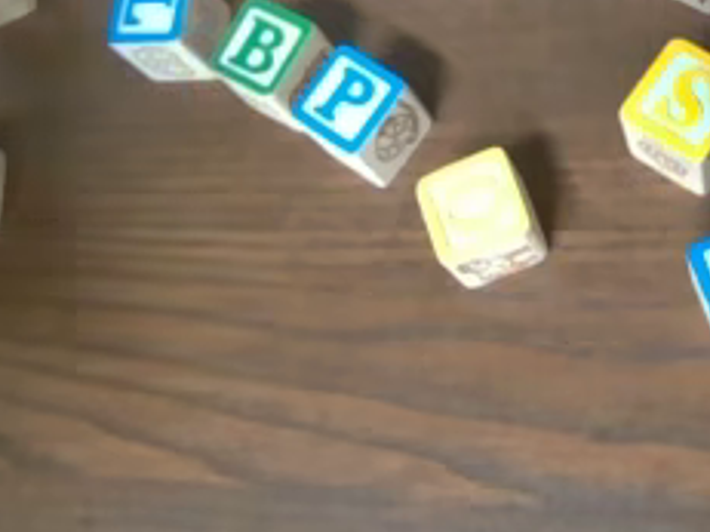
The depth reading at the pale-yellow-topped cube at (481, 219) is 30.2 centimeters.
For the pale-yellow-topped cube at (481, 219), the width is 3.2 centimeters.
